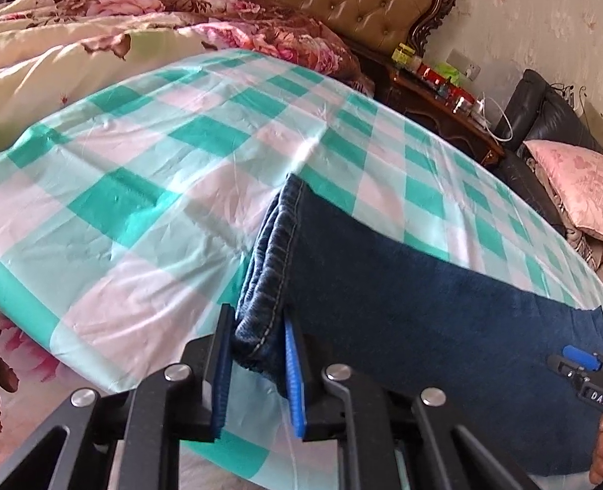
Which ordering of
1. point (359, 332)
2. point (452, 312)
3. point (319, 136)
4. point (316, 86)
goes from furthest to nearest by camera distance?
1. point (316, 86)
2. point (319, 136)
3. point (452, 312)
4. point (359, 332)

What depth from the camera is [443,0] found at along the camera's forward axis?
0.984 m

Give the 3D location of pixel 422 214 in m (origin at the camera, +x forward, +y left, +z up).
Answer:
(0.330, -0.136, 0.033)

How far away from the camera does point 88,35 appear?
0.449m

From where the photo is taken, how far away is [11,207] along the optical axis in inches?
5.29

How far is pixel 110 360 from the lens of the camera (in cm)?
11.7

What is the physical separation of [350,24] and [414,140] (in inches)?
42.43

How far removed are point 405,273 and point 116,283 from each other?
0.202m

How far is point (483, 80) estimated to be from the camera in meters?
1.240

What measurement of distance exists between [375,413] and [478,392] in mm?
185

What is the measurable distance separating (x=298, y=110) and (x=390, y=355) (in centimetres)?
31.4

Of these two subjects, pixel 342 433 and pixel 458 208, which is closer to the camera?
pixel 342 433

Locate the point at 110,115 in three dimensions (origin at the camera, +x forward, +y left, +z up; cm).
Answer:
(23.6, 17.6, 12.4)

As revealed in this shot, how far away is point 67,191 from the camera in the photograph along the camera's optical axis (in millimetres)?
163

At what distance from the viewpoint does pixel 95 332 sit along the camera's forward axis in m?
0.121

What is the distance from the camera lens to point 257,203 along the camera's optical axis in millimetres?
226

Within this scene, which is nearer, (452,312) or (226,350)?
(226,350)

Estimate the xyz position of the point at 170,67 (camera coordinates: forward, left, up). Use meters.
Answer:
(0.362, 0.177, 0.253)

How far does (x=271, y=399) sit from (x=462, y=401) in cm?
13.9

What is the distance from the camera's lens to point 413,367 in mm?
183

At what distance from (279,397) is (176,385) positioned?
8.6cm

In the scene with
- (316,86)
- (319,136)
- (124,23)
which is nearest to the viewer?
(319,136)

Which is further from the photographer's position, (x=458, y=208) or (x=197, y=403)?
(x=458, y=208)
